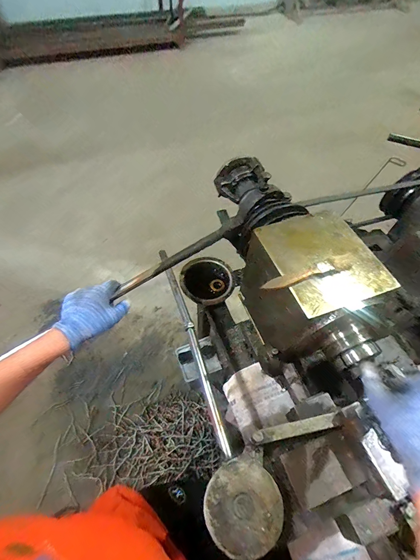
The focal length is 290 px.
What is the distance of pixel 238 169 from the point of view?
0.630 metres

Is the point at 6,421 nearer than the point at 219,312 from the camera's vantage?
No

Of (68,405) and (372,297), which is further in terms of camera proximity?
(68,405)

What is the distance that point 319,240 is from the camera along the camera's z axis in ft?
1.549

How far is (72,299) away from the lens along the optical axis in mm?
461

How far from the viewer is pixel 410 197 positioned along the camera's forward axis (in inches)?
25.95

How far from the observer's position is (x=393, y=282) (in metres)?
0.417

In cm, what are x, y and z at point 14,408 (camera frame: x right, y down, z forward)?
(-84.7, 55.8, 125.6)

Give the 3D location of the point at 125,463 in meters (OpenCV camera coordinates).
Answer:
(-0.329, 0.716, 1.131)

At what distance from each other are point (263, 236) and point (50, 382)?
1305 millimetres

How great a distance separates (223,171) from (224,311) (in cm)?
32.7

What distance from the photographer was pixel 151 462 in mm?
1123

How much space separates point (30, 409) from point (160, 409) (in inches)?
22.17

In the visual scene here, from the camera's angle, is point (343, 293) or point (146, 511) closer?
point (343, 293)

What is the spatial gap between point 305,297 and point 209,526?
31.4 cm

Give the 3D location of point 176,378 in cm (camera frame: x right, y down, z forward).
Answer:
(-15.2, 45.1, 132.0)

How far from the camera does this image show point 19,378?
1.320 ft

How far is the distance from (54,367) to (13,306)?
0.810 metres

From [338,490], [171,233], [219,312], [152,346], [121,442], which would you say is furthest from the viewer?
[171,233]

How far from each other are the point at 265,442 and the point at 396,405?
0.623 feet

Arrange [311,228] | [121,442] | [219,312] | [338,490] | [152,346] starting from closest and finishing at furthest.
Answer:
1. [338,490]
2. [311,228]
3. [219,312]
4. [121,442]
5. [152,346]

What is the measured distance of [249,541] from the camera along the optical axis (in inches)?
13.77

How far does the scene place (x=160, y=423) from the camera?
1.212m
